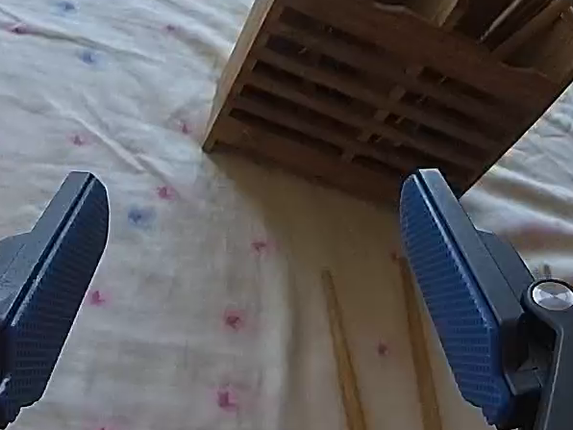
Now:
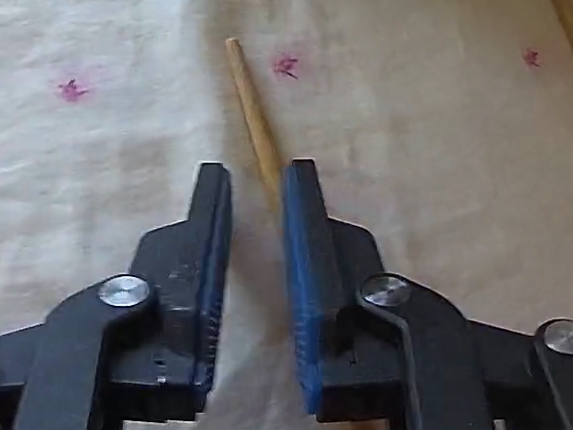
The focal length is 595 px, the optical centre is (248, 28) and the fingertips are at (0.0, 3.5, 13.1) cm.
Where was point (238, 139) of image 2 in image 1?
[192, 356]
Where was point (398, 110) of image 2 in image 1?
[293, 360]
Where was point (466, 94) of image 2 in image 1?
[335, 362]
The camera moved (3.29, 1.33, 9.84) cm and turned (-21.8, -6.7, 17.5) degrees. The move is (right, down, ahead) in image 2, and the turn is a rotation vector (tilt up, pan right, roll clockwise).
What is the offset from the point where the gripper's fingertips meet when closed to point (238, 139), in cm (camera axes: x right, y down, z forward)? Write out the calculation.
Same point in image 1: (192, 356)
Lens distortion: too large to triangulate
Depth by eye: about 14.3 cm
Right of the camera = (x - centre x) * depth / focal length = (238 - 248) * 14.3 / 595 = -0.2 cm
Down from the camera = (y - centre y) * depth / focal length = (139 - 28) * 14.3 / 595 = 2.7 cm
From the fingertips = (right, down, depth) - fingertips = (-0.2, 2.7, 14.3) - (0.0, 3.5, 13.1) = (-0.2, -0.8, 1.2) cm
If I closed now, would that point be between the fingertips? maybe
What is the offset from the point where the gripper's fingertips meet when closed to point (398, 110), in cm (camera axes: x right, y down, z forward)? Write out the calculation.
Same point in image 1: (293, 360)
Lens distortion: too large to triangulate
Depth by eye: about 15.2 cm
Right of the camera: about 4.0 cm
Down from the camera: about 2.1 cm
From the fingertips = (right, down, depth) - fingertips = (4.0, 2.1, 15.2) - (0.0, 3.5, 13.1) = (4.0, -1.4, 2.1) cm
If I closed now, would that point be between the fingertips? no
